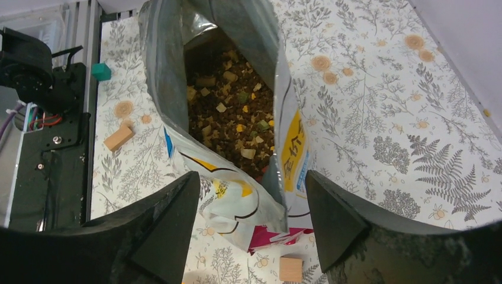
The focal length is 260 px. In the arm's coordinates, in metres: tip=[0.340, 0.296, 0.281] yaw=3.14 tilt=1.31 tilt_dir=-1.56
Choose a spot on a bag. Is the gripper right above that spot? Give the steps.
Bag: pixel (227, 213)
Going straight down, the gripper lands at: (263, 230)
Offset right in the image ≈ -0.025 m
Offset up in the image ≈ -0.009 m, ignoring height (the point only appears above the landing spot because of the viewpoint)
Image right, in the arm's axes = (cos(yaw), sin(yaw)) = (cos(3.14), sin(3.14)) = (-1.000, 0.002)
Image up, in the arm's axes = (-sin(yaw), cos(yaw)) = (-0.002, -1.000)
Move = offset right · image right + offset up · image up = -0.025 · (-1.000, 0.002) + (-0.009) · (-0.002, -1.000) = (0.025, 0.009) m
Target = tip + move = (0.340, 0.296) + (0.025, 0.009) = (0.365, 0.305) m
Length of the move = √(0.025² + 0.009²) = 0.027 m
Lined up (within 0.02 m)? 0.027 ≥ 0.02, so no
